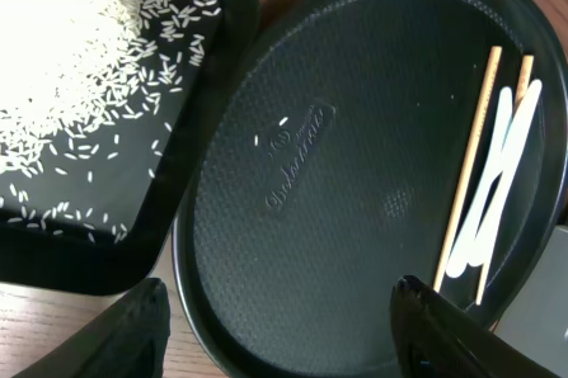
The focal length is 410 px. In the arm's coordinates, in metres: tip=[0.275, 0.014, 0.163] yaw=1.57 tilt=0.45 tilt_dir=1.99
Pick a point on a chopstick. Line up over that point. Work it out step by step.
Chopstick: at (491, 70)
Going straight down, the gripper lands at: (165, 136)
Offset right in the picture ≈ 0.256 m
Offset up in the picture ≈ 0.032 m
Picture right, in the arm's axes = (cos(yaw), sin(yaw)) = (cos(1.57), sin(1.57)) = (0.001, 1.000)
Picture up, in the arm's axes = (-sin(yaw), cos(yaw)) = (-1.000, 0.001)
Move = offset right × picture right + offset up × picture up = 0.256 × (0.001, 1.000) + 0.032 × (-1.000, 0.001) = (-0.032, 0.256) m
Goal = tip + move = (0.275, 0.014) + (-0.032, 0.256) = (0.243, 0.270) m
Length of the move = √((-0.032)² + 0.256²) = 0.258 m
Already lined up (within 0.02 m)? 0.258 ≥ 0.02, so no
